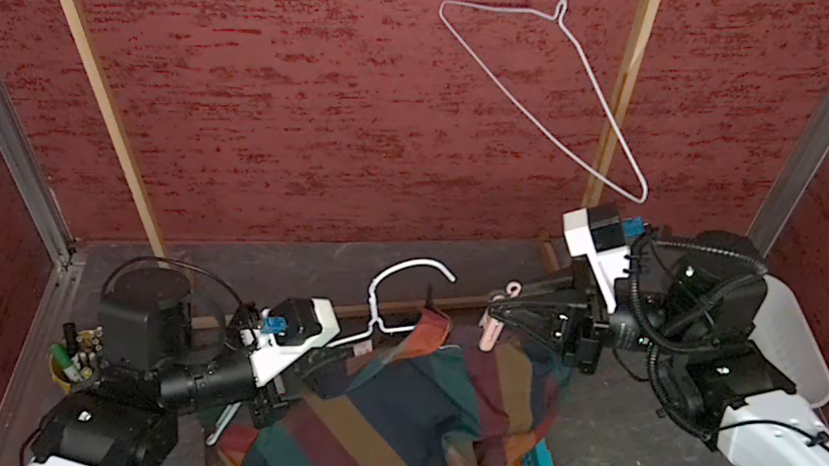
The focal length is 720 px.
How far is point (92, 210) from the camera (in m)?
1.220
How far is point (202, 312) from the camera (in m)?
0.558
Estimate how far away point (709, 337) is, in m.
0.608
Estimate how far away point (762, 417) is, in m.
0.564
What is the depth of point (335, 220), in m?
1.231
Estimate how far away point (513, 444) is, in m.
0.773
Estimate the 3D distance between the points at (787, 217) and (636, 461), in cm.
51.4
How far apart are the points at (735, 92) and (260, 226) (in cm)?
76.1
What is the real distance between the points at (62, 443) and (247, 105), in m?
0.666
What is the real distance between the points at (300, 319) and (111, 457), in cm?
16.7
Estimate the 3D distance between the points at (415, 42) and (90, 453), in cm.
70.6
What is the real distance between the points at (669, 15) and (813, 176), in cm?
38.0
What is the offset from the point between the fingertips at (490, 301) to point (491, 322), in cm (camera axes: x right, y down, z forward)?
0.2, 2.0, 0.7
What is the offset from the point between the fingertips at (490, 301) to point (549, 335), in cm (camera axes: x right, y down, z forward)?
5.3, 3.2, -1.1
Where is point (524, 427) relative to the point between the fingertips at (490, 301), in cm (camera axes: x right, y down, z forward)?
4.2, 12.7, 4.6
